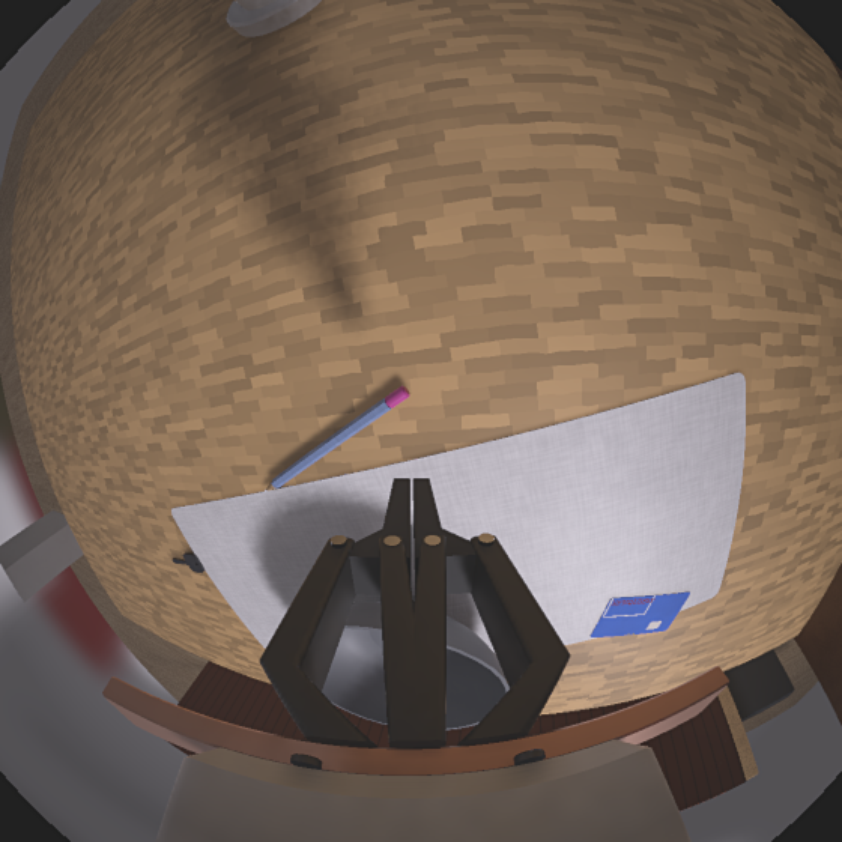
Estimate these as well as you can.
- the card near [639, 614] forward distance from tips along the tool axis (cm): 3
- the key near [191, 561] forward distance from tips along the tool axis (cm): 12
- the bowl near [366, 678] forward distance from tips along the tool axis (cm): 6
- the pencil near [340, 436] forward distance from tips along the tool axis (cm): 7
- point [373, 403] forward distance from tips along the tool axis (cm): 8
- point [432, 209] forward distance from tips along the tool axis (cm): 7
